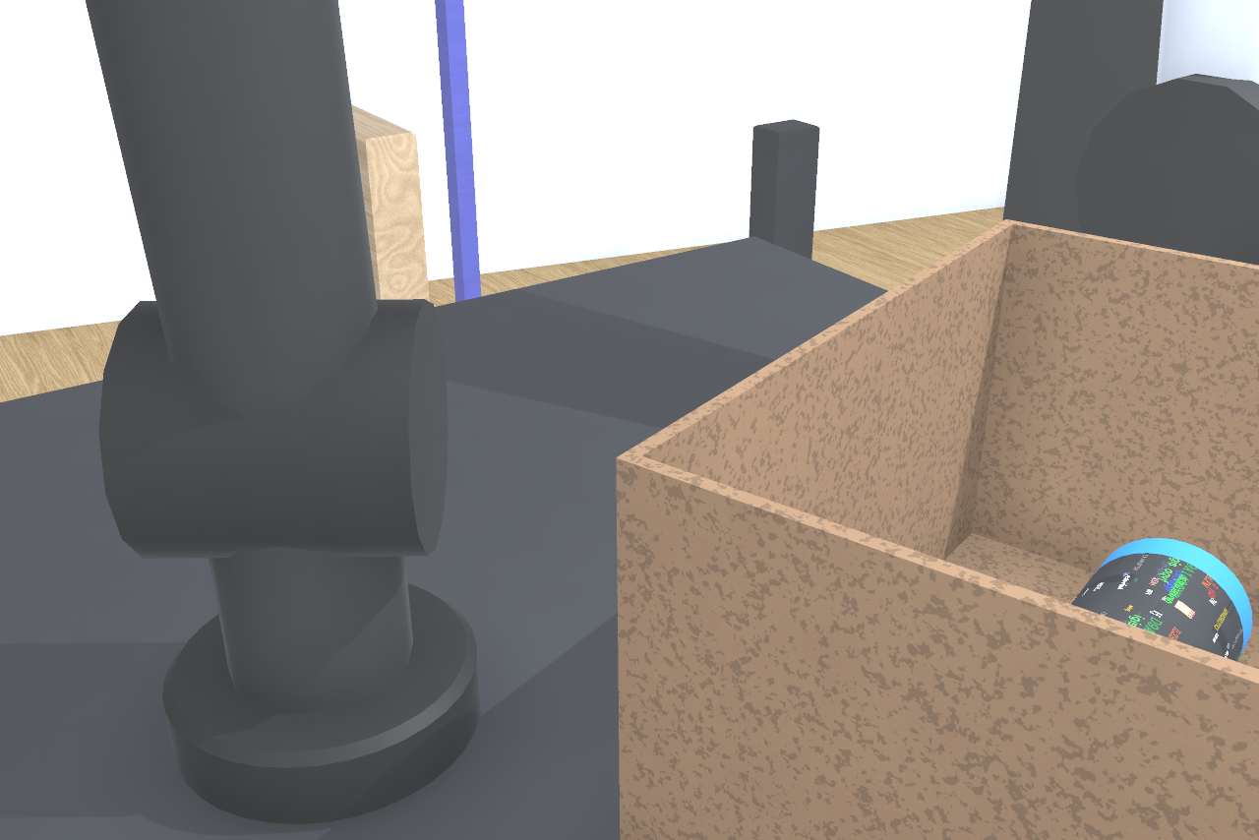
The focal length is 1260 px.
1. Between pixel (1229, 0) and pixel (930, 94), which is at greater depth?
pixel (930, 94)
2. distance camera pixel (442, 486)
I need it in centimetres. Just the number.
49.8
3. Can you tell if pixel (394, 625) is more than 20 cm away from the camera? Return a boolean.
True
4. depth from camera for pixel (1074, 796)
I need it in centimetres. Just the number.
32.0
